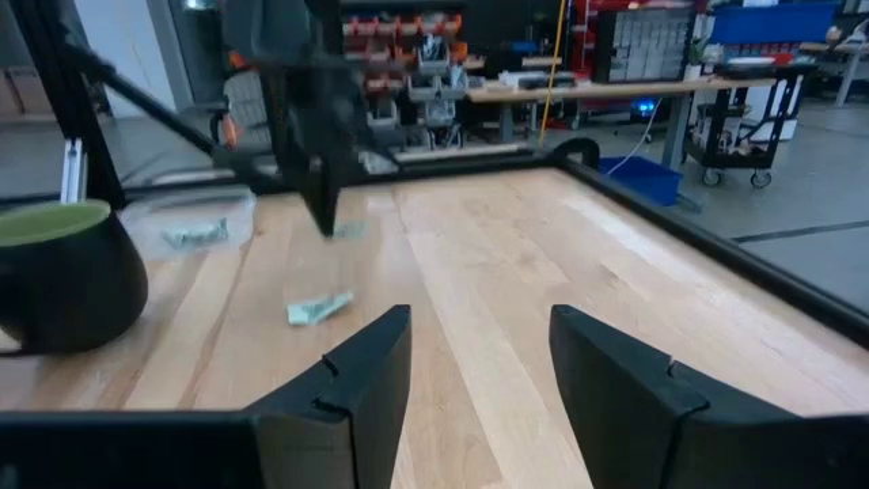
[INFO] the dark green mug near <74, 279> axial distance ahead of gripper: 198 millimetres.
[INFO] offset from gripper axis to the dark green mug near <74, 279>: 280 millimetres left, 81 millimetres down.
